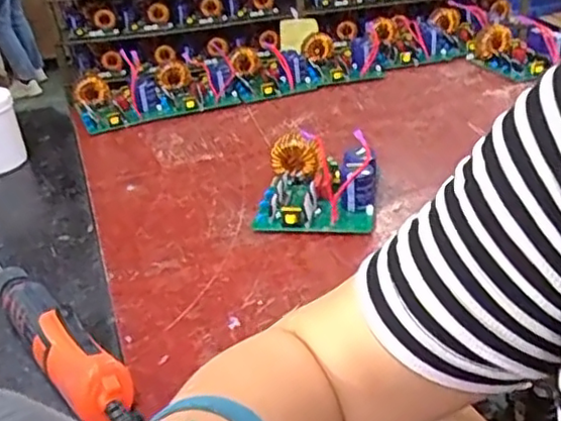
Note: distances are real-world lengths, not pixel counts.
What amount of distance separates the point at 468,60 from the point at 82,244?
0.740m

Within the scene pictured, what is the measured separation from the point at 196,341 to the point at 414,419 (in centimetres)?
23.4

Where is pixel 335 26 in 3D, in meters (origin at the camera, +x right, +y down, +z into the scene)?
(0.142, -0.473, 1.644)

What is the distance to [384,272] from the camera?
300mm

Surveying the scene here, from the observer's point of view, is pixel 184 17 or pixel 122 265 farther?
pixel 184 17

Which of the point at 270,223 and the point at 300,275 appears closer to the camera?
the point at 300,275

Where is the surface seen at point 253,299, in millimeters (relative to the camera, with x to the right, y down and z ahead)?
(-23, 77, 552)

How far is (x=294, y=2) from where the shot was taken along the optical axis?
63.23 inches

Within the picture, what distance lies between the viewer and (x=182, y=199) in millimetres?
745

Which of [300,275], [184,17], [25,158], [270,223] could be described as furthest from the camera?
[184,17]

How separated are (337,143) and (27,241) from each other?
40.1cm

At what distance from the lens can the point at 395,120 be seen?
89.9 cm

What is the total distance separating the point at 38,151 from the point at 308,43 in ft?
1.614

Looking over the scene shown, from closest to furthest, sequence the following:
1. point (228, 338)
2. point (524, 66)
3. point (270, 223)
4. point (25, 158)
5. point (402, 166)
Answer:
point (228, 338) → point (270, 223) → point (402, 166) → point (25, 158) → point (524, 66)

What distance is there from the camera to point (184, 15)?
1.638 metres

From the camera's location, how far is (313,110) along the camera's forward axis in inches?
38.06

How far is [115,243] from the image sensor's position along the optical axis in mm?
660

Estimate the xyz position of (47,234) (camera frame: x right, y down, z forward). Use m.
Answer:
(-0.261, 0.027, 0.712)

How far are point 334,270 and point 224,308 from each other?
11.0 centimetres

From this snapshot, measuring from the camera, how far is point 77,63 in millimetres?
1663

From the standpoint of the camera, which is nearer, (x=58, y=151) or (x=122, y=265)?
(x=122, y=265)

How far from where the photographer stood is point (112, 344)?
0.544m

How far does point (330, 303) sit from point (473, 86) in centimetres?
76.5
